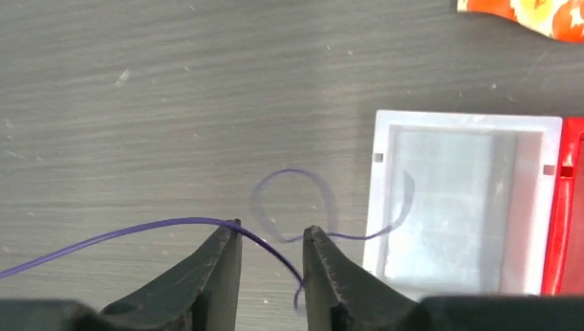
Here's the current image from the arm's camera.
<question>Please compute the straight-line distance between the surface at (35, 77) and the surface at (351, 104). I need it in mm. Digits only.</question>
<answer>392</answer>
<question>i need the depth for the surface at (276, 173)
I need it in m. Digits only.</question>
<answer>0.416</answer>
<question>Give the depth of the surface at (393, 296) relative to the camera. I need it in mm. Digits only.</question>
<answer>82</answer>
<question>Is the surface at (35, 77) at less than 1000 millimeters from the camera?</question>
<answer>yes</answer>
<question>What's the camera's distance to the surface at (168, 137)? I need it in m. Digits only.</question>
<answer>0.451</answer>
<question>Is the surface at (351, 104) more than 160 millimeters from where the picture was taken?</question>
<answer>yes</answer>
